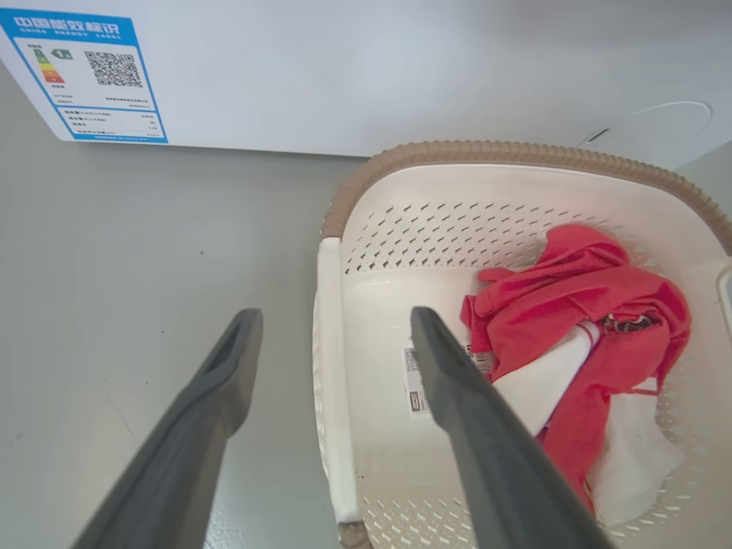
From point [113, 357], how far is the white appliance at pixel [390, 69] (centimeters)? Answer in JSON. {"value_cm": 27.6}
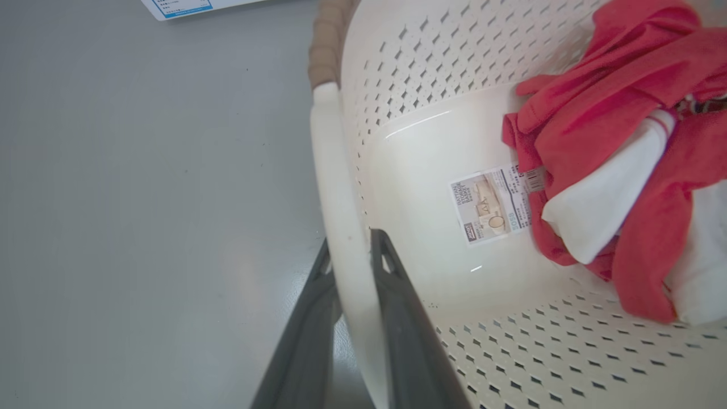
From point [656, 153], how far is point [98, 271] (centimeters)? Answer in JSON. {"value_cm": 59.3}
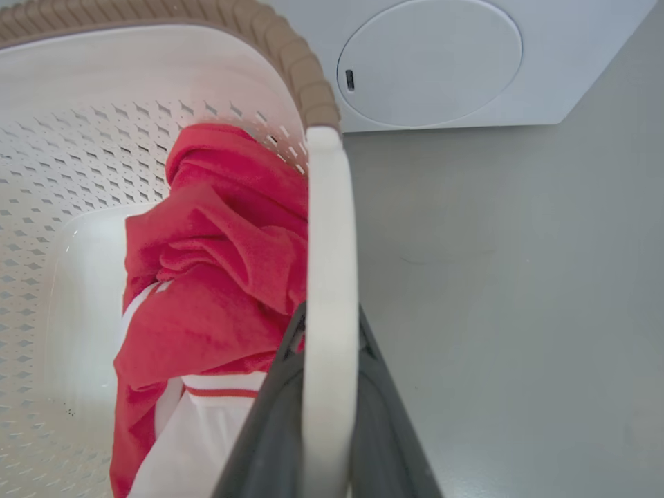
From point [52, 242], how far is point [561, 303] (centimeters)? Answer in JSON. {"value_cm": 36.4}
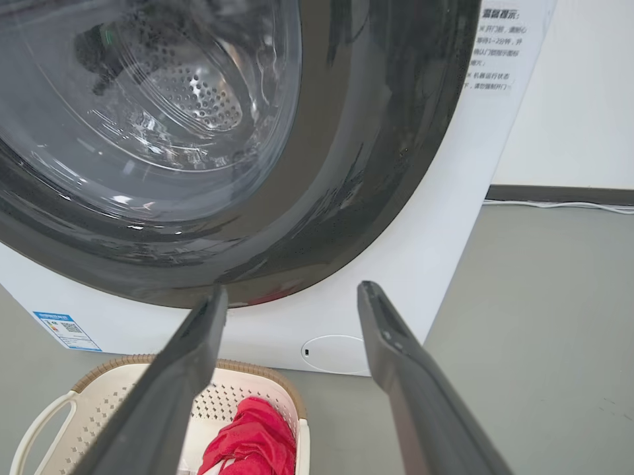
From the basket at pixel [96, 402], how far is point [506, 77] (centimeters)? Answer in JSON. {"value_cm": 53.5}
